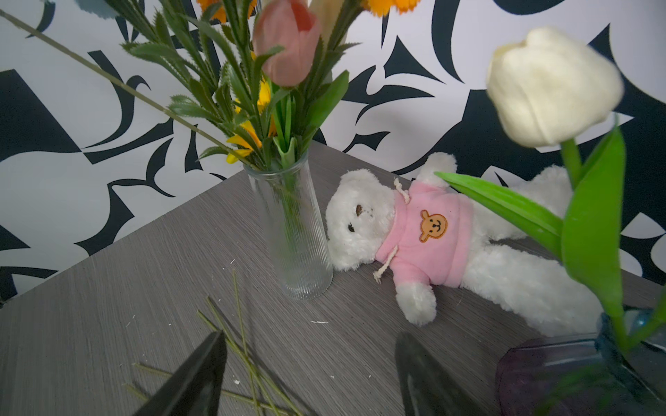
gripper advance to level with the small dark vase near column 576, row 360	3.8 cm
the small dark vase near column 576, row 360 L-R distance from jaws	Right 17.3 cm
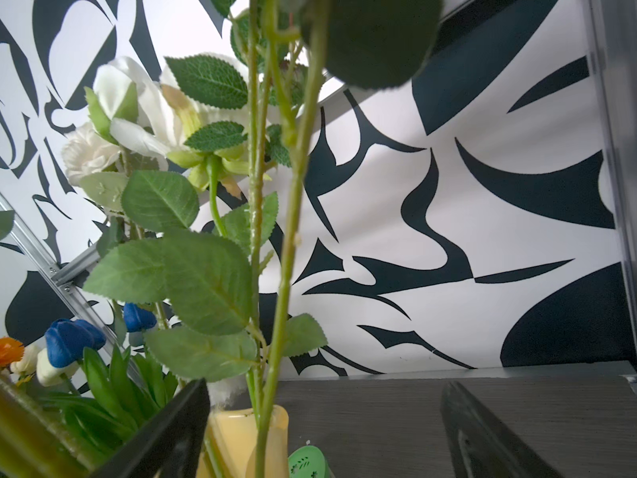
gripper advance to level with the vase near column 235, row 439	4.2 cm
the vase near column 235, row 439 L-R distance from jaws	Left 6.8 cm
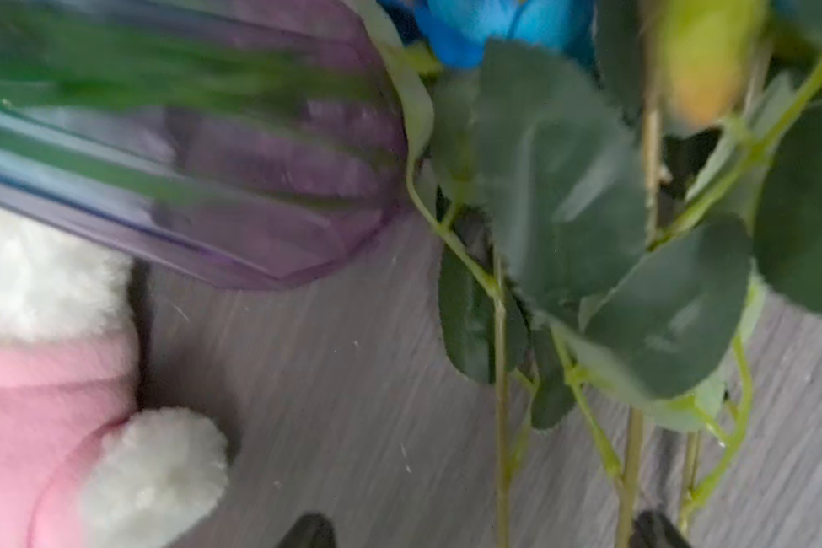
gripper advance to level with the purple vase near column 276, row 152	7.8 cm
the purple vase near column 276, row 152 L-R distance from jaws	Left 5.1 cm
